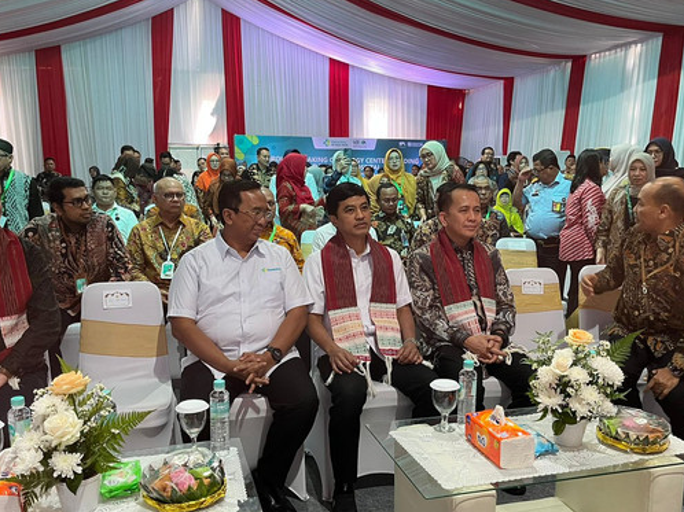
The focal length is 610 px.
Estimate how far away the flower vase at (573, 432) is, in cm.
196.3
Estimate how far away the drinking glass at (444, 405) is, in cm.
204.3
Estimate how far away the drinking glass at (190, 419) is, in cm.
194.7
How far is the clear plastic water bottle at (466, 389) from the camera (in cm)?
223.8
